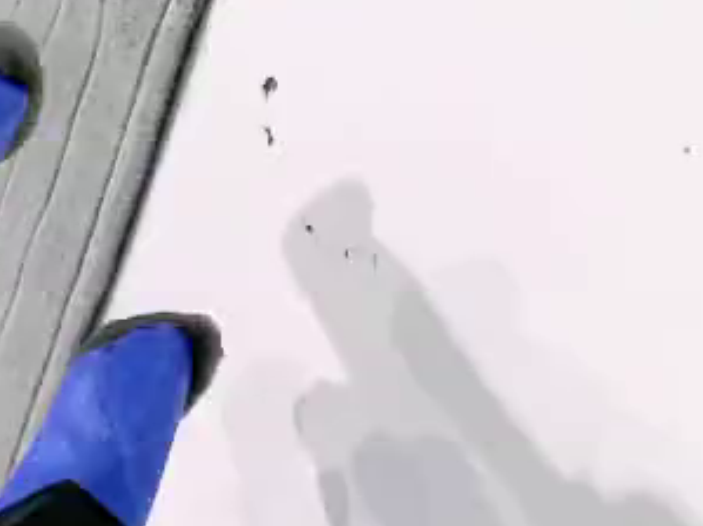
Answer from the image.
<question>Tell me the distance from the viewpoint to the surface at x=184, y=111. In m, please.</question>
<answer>0.182 m.</answer>
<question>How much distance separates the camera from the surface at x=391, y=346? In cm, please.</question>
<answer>13.5 cm.</answer>
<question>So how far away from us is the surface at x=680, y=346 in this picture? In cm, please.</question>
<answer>10.6 cm.</answer>
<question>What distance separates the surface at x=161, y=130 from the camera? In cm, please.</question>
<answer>18.7 cm.</answer>
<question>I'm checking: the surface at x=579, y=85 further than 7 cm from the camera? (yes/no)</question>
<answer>Yes.</answer>
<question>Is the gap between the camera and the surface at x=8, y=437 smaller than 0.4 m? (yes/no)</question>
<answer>Yes.</answer>
